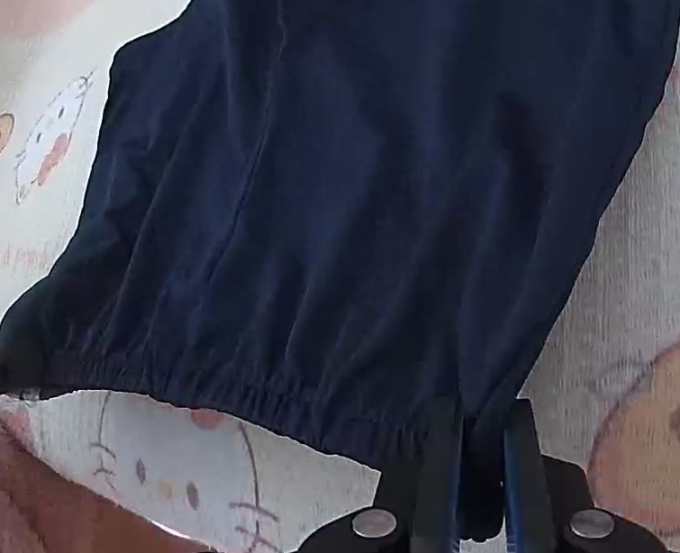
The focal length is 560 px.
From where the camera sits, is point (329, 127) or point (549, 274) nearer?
point (549, 274)

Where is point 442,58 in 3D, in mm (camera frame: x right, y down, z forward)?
(33, -77, 184)

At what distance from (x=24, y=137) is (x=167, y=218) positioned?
1.483ft

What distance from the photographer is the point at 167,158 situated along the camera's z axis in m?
0.265

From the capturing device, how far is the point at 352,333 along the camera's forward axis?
16.5cm

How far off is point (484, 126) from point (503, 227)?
3.8 centimetres

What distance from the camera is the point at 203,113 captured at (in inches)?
10.00

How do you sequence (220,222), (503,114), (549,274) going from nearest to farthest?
(549,274) < (503,114) < (220,222)

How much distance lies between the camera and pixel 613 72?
15.2cm

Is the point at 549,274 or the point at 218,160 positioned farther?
the point at 218,160

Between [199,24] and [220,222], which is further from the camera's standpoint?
[199,24]

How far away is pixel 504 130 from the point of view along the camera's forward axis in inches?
6.43

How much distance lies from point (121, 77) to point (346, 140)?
0.222 metres

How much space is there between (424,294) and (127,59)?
29.1 cm

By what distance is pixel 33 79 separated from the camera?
0.603m

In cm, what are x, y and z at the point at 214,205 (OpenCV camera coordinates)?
(-5.3, -2.9, 22.9)

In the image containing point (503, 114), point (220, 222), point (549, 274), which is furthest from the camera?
point (220, 222)

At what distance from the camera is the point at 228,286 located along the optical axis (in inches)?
7.91

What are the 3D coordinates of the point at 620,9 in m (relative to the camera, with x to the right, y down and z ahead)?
(0.093, -0.095, 0.161)

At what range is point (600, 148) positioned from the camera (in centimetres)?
14.5

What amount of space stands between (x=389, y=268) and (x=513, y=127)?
0.192 ft

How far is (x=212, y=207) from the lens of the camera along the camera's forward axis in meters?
0.230
